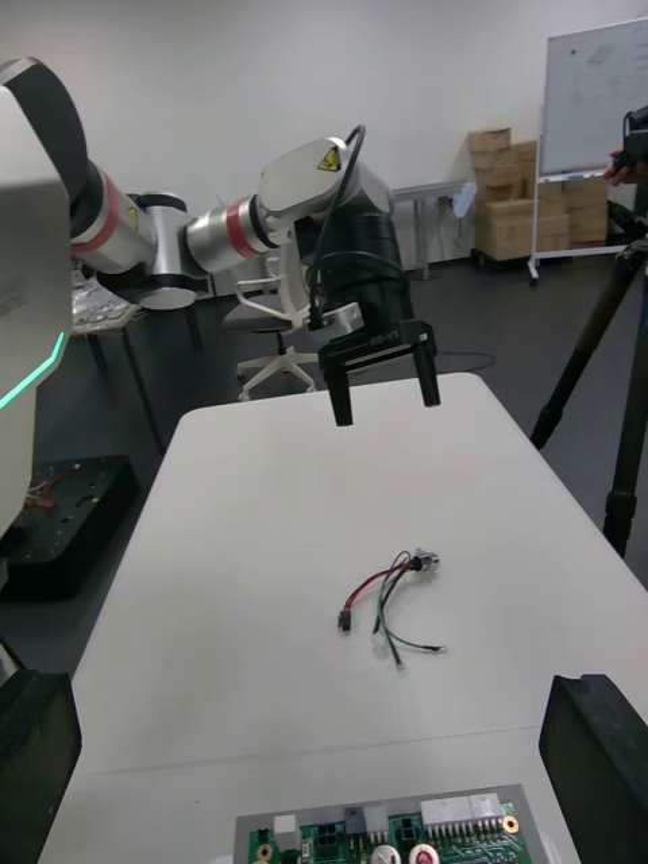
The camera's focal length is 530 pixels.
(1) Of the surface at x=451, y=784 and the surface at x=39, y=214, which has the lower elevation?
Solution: The surface at x=451, y=784.
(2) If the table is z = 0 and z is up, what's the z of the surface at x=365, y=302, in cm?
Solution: 40.5 centimetres.
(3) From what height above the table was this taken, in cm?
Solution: 53.2 centimetres.
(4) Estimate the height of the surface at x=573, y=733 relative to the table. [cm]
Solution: 44.2 centimetres.
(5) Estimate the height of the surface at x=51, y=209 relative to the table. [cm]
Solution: 52.5 centimetres.
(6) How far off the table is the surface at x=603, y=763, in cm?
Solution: 44.7 centimetres.
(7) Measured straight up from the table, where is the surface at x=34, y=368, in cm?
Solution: 44.3 centimetres.
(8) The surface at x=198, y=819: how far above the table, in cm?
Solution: 0.0 centimetres.
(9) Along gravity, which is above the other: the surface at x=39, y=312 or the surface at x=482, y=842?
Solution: The surface at x=39, y=312.
